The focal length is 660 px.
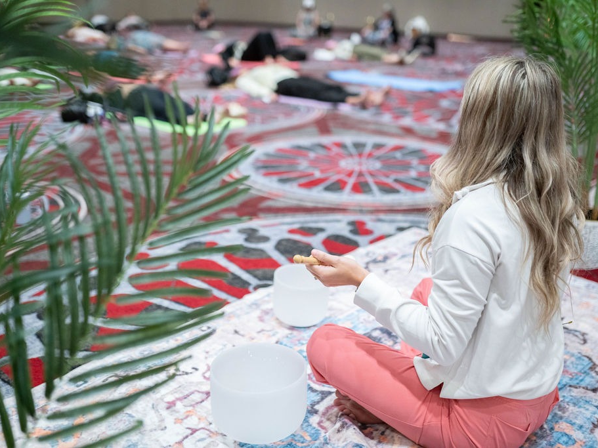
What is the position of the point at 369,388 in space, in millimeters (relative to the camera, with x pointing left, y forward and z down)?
(-151, 1407, 354)

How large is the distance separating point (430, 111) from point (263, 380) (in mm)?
3865

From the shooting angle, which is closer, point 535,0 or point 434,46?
point 535,0

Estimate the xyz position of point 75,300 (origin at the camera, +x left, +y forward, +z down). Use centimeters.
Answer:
(25, 73, 9)

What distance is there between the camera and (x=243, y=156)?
0.84m

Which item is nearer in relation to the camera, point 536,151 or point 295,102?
point 536,151

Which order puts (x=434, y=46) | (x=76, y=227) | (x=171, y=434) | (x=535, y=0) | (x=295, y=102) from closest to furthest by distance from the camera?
(x=76, y=227), (x=171, y=434), (x=535, y=0), (x=295, y=102), (x=434, y=46)

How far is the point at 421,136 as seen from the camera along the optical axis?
4.32 meters

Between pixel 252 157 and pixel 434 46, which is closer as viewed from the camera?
pixel 252 157

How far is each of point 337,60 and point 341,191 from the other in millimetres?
5280

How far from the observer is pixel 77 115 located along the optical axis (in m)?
4.03

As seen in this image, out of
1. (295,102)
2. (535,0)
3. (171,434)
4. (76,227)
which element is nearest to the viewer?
(76,227)

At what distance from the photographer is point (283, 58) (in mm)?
7451

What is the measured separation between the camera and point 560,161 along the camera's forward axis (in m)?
1.21

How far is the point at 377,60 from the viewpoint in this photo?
790cm

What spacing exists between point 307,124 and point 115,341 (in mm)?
3920

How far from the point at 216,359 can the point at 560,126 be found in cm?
86

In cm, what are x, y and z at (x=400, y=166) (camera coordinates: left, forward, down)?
(-57, 366, -32)

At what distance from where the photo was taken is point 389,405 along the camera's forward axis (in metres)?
1.38

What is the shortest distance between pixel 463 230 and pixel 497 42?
10.5 metres

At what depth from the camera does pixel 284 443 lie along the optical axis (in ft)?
4.68

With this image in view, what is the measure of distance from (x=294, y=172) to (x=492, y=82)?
2354mm

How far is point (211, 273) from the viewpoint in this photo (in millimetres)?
747
